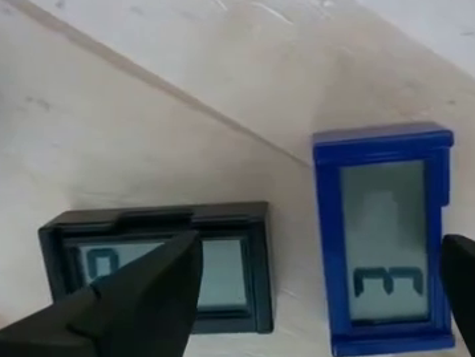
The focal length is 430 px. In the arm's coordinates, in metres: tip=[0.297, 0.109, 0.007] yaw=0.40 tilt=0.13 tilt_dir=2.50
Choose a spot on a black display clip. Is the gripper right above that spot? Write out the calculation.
Black display clip: pixel (223, 275)
Spot straight below the gripper: (324, 238)
Offset right in the image ≈ -0.028 m
Offset up in the image ≈ -0.012 m
Image right, in the arm's axes = (cos(yaw), sin(yaw)) = (cos(0.40), sin(0.40)) = (0.921, 0.389)
Image up, in the arm's axes = (-sin(yaw), cos(yaw)) = (-0.389, 0.921)
Move = offset right × image right + offset up × image up = -0.028 × (0.921, 0.389) + (-0.012) × (-0.389, 0.921) = (-0.021, -0.022) m
Goal = tip + move = (0.297, 0.109) + (-0.021, -0.022) = (0.276, 0.087) m
Distance to move = √((-0.021)² + (-0.022)²) = 0.030 m
Lined up (within 0.02 m)? 0.030 ≥ 0.02, so no
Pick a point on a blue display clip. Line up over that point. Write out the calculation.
Blue display clip: pixel (385, 242)
Spot straight below the gripper: (324, 238)
Offset right in the image ≈ 0.018 m
Offset up in the image ≈ -0.002 m
Image right, in the arm's axes = (cos(yaw), sin(yaw)) = (cos(0.40), sin(0.40)) = (0.921, 0.389)
Image up, in the arm's axes = (-sin(yaw), cos(yaw)) = (-0.389, 0.921)
Move = offset right × image right + offset up × image up = 0.018 × (0.921, 0.389) + (-0.002) × (-0.389, 0.921) = (0.017, 0.005) m
Goal = tip + move = (0.297, 0.109) + (0.017, 0.005) = (0.314, 0.114) m
Distance to move = √(0.017² + 0.005²) = 0.018 m
Already lined up (within 0.02 m)? 0.018 < 0.02, so yes
